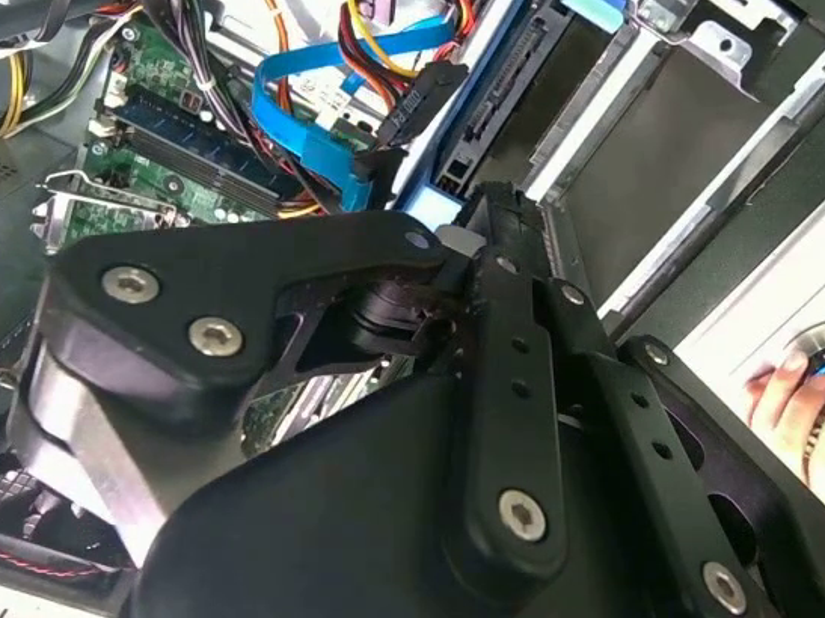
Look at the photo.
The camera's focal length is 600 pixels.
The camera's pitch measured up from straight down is 37°.
